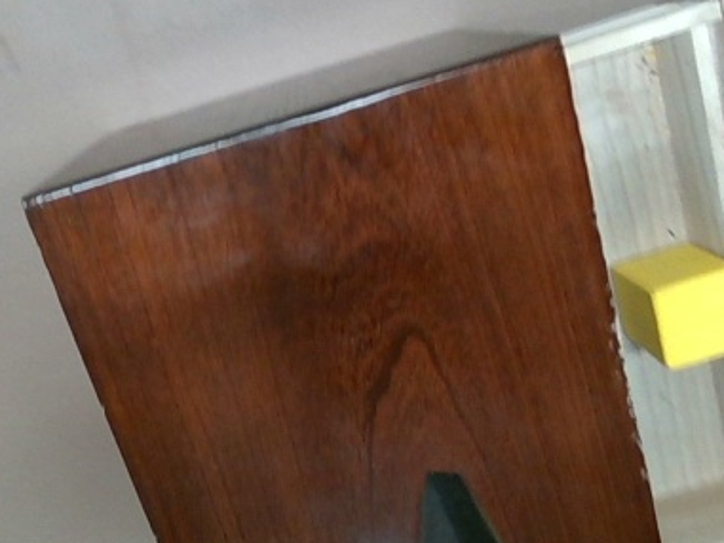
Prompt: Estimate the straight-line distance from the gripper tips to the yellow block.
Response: 33.4 cm.

